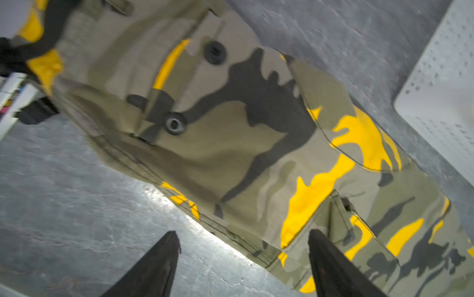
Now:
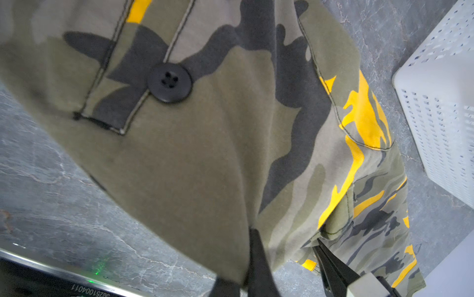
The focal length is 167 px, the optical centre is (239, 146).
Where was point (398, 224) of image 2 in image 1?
[464, 258]
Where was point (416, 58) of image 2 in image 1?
[412, 84]
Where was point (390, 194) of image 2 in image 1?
[434, 222]
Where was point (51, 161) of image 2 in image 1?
[105, 234]
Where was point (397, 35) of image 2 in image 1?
[385, 69]
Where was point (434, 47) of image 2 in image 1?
[425, 73]
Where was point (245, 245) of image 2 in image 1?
moved
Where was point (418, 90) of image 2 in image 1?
[421, 116]
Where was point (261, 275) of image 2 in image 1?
on the gripper
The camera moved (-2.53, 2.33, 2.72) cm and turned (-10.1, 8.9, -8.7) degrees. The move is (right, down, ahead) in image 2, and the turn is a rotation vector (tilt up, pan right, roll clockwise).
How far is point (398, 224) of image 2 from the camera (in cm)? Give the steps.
In image 1: (464, 258)
Lens distortion: small, but non-square pixels can throw off triangulation
Depth by eye ≈ 37.2 cm
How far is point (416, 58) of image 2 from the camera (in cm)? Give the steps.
In image 1: (412, 84)
Lens distortion: small, but non-square pixels can throw off triangulation
Depth by eye ≈ 22.5 cm
